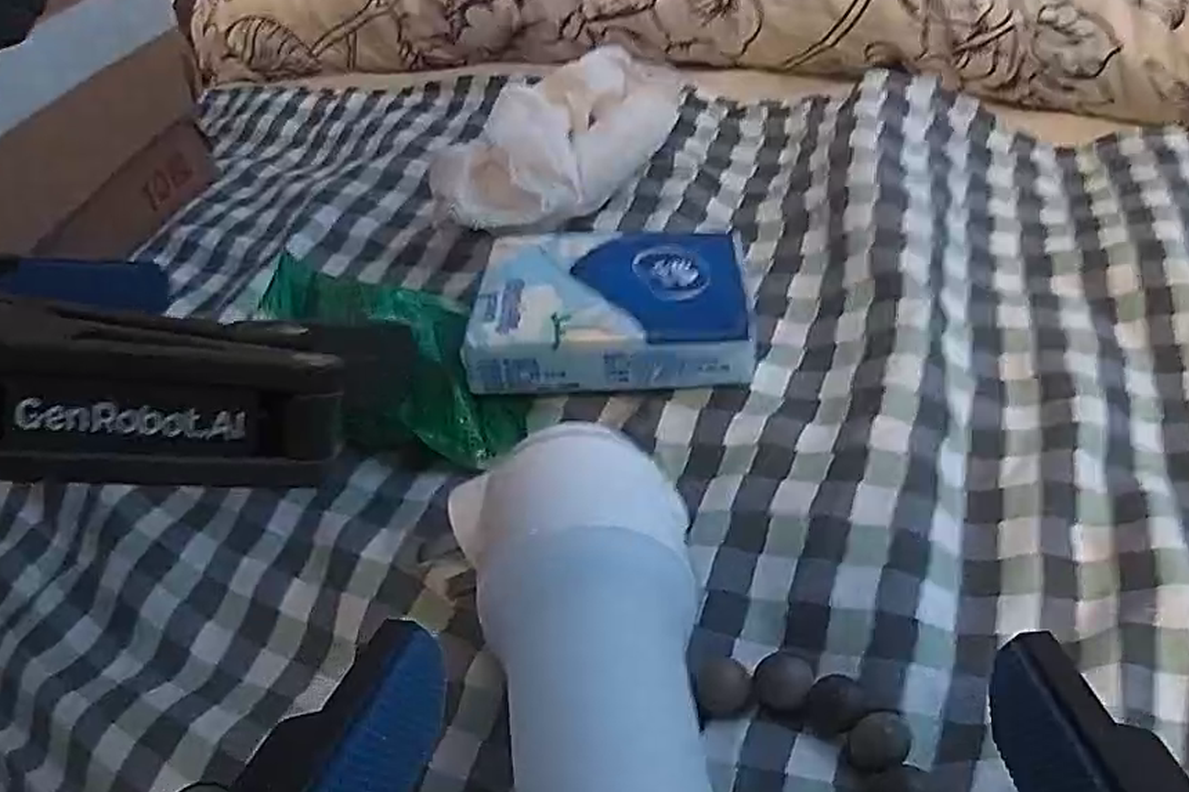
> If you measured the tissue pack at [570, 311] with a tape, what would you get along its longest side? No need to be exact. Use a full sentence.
The overall length of the tissue pack at [570, 311] works out to 7 centimeters.
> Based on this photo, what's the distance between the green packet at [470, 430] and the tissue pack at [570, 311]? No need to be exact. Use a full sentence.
Measured point to point, the green packet at [470, 430] and the tissue pack at [570, 311] are 4 centimeters apart.
